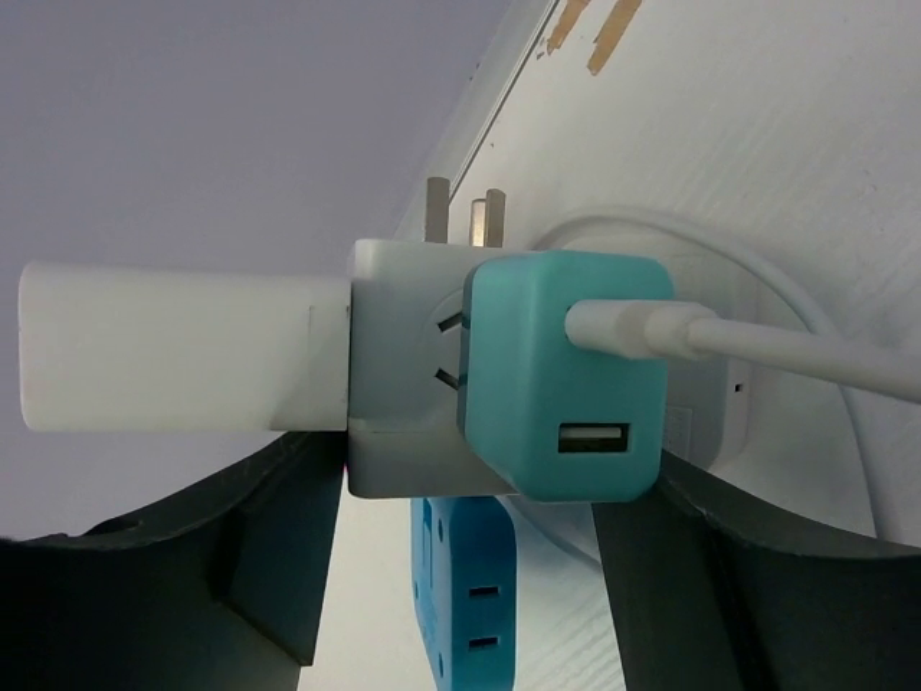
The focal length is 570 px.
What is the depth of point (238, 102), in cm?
18.9
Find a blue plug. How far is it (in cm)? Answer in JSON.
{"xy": [465, 557], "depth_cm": 13.4}
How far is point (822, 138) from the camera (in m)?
0.137
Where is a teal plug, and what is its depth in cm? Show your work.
Location: (564, 418)
Edges: (554, 499), (571, 252)
Apparent span = sqrt((571 - 554)**2 + (499 - 252)**2) = 248 px
True span ~ 3.7 cm
Distance = focal length * true span / apparent span = 570 * 3.7 / 248 = 8.5 cm
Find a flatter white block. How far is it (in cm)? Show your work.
Location: (125, 349)
Edges: (184, 272), (184, 429)
Apparent span = 429 - 272 = 157 px
True span ~ 2.8 cm
Distance = focal length * true span / apparent span = 570 * 2.8 / 157 = 10.2 cm
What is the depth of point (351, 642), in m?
0.272
